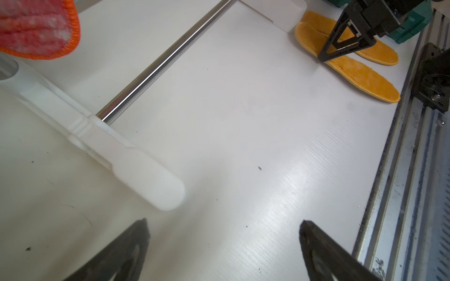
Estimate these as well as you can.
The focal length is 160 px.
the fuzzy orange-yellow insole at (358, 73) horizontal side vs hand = right
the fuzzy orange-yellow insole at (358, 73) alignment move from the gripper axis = right: 26.3 cm, up: 5.8 cm
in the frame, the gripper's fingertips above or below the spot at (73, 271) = above
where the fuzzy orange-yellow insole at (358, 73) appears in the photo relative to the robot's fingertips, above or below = above
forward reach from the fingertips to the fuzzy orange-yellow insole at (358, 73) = 26.6 cm
